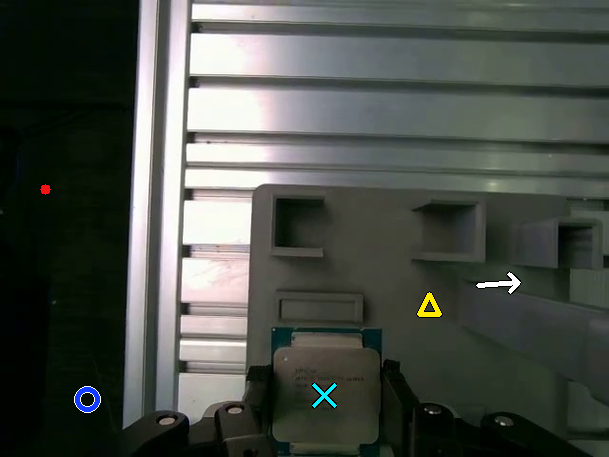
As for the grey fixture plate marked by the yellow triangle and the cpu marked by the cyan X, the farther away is the grey fixture plate.
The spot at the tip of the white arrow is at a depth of 25.6 centimeters.
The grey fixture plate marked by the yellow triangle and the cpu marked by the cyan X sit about 13.2 centimeters from each other.
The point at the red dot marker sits 111.3 centimeters from the camera.
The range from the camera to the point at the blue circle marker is 109.0 centimeters.
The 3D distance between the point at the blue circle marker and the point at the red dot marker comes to 62.9 centimeters.
